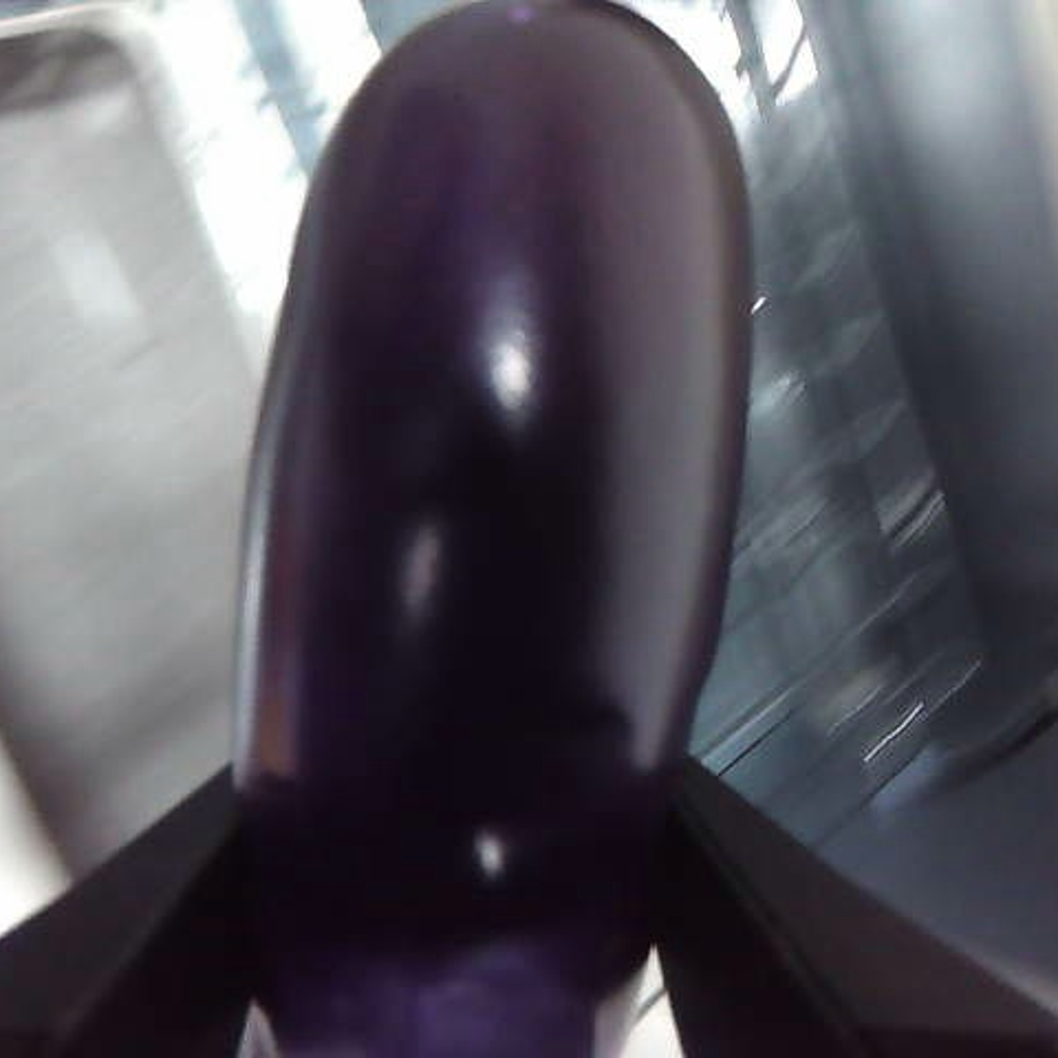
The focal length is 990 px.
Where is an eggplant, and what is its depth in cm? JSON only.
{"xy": [503, 428], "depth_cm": 7.6}
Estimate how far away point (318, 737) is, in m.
0.082
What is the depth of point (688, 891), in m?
0.091
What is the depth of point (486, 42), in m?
0.081
